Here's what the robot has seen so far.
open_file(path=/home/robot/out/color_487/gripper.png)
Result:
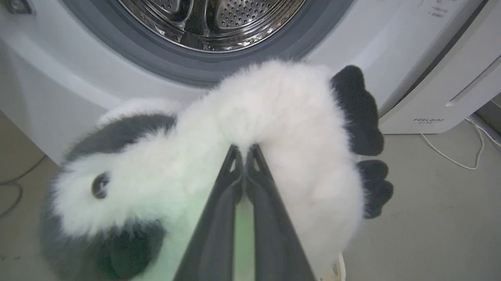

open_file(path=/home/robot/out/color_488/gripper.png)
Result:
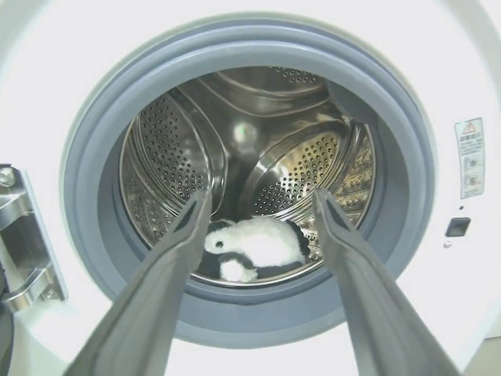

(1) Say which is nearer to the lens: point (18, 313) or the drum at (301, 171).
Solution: point (18, 313)
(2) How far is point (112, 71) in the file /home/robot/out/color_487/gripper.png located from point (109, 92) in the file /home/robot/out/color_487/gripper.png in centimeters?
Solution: 3.7 centimeters
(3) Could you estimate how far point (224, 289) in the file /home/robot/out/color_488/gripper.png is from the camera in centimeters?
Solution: 37.4 centimeters
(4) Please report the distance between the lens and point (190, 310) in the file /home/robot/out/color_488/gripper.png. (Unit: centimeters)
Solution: 31.6 centimeters
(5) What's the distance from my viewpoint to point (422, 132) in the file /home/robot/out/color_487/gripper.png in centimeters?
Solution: 75.8 centimeters
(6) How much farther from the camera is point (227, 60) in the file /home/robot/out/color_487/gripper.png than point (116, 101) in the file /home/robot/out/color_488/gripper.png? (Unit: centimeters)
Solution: 13.1 centimeters
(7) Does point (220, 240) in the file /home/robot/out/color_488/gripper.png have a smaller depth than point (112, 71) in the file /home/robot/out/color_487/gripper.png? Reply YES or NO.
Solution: NO
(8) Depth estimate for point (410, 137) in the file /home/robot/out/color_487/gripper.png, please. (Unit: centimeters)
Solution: 76.6 centimeters
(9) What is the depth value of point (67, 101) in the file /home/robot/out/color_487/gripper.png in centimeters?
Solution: 26.1 centimeters
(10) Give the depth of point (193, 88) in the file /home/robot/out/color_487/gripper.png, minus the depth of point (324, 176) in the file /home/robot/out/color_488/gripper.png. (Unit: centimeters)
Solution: -35.7 centimeters
